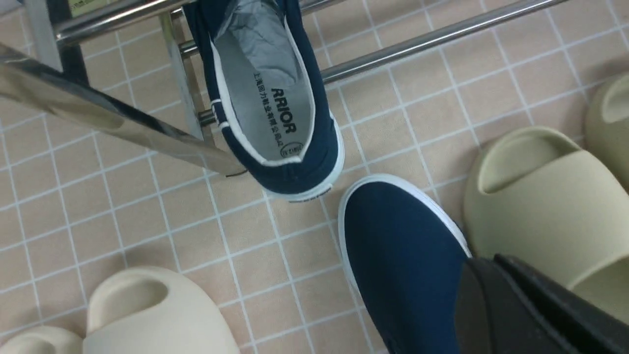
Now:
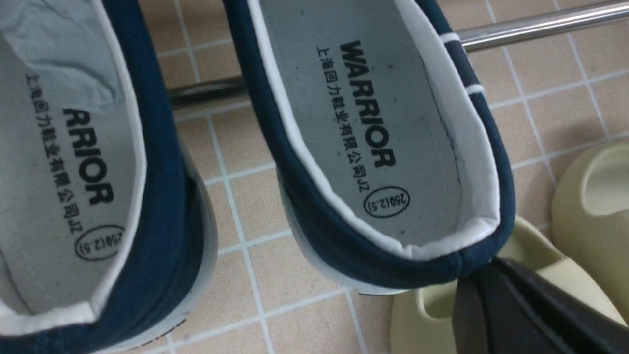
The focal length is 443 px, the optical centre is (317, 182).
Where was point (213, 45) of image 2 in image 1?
[338, 42]
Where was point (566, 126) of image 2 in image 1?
[599, 63]
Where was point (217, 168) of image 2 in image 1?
[346, 119]
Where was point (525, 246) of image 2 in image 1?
[556, 146]
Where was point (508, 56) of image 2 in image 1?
[549, 17]
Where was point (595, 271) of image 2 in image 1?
[611, 160]
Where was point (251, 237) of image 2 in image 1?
[370, 158]
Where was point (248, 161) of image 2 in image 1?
[364, 113]
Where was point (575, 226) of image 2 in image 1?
[598, 132]
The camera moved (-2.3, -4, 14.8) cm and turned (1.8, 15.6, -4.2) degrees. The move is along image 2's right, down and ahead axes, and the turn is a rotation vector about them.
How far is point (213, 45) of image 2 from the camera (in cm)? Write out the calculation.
Match in image 1: (338, 42)
Lens distortion: small
Without the rotation = (338, 42) rotated by (-1.8, -15.6, 4.2) degrees = (226, 52)
Parallax in x = 226 - 213 = 13 px
Pixels from centre = 226 - 317 = -91 px
Depth = (focal length * move right - pixels from centre * move ahead) / parallax = (443 * (-2.3) - (-91) * 14.8) / 13 = (-1018.9 - (-1346.8)) / 13 = 327.9 / 13 = 25.2 cm
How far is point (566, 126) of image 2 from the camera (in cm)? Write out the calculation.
Match in image 1: (599, 63)
Lens distortion: small
Without the rotation = (599, 63) rotated by (-1.8, -15.6, 4.2) degrees = (456, 105)
Parallax in x = 456 - 566 = -110 px
Pixels from centre = 456 - 317 = 139 px
Depth = (focal length * move right - pixels from centre * move ahead) / parallax = (443 * (-2.3) - 139 * 14.8) / (-110) = (-1018.9 - 2057.2) / (-110) = -3076.1 / (-110) = 28.0 cm
